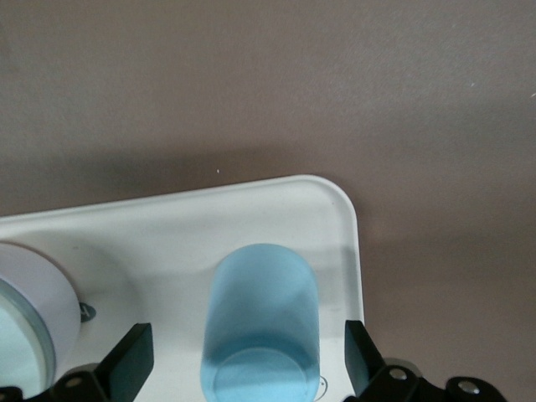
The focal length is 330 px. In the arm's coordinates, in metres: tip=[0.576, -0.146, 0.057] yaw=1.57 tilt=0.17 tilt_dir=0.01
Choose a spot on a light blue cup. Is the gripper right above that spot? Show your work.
Light blue cup: at (261, 331)
Going straight down, the gripper lands at: (250, 327)
Error right in the image ≈ 0.007 m
Error up in the image ≈ 0.010 m
Image right, in the arm's axes = (cos(yaw), sin(yaw)) = (cos(1.57), sin(1.57)) = (0.001, 1.000)
Image up, in the arm's axes = (-sin(yaw), cos(yaw)) = (-1.000, 0.001)
Move = error right × image right + error up × image up = 0.007 × (0.001, 1.000) + 0.010 × (-1.000, 0.001) = (-0.010, 0.007) m
New position = tip + move = (0.576, -0.146) + (-0.010, 0.007) = (0.566, -0.139) m
Distance to move = √((-0.010)² + 0.007²) = 0.012 m
Lined up (within 0.02 m)? 0.012 < 0.02, so yes
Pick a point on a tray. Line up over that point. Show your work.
Tray: at (140, 259)
Going straight down, the gripper lands at: (250, 327)
Error right in the image ≈ -0.078 m
Error up in the image ≈ 0.011 m
Image right, in the arm's axes = (cos(yaw), sin(yaw)) = (cos(1.57), sin(1.57)) = (0.001, 1.000)
Image up, in the arm's axes = (-sin(yaw), cos(yaw)) = (-1.000, 0.001)
Move = error right × image right + error up × image up = -0.078 × (0.001, 1.000) + 0.011 × (-1.000, 0.001) = (-0.011, -0.078) m
New position = tip + move = (0.576, -0.146) + (-0.011, -0.078) = (0.565, -0.224) m
Distance to move = √((-0.011)² + (-0.078)²) = 0.079 m
Already lined up (within 0.02 m)? 0.079 ≥ 0.02, so no
